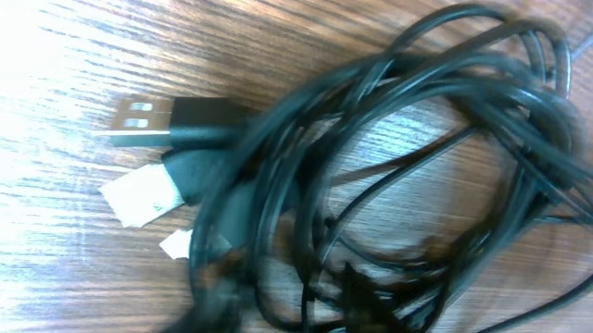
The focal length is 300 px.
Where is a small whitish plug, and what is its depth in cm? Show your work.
Location: (143, 195)
Edges: (129, 173), (154, 219)
Span in pixels = sqrt((154 - 129)**2 + (219 - 173)**2) = 52 px
Physical span ~ 1.4 cm
Depth = focal length * physical span / span in pixels = 300 * 1.4 / 52 = 8.1 cm
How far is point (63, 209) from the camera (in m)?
0.076
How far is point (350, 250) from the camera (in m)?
0.110
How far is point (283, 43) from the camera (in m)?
0.081
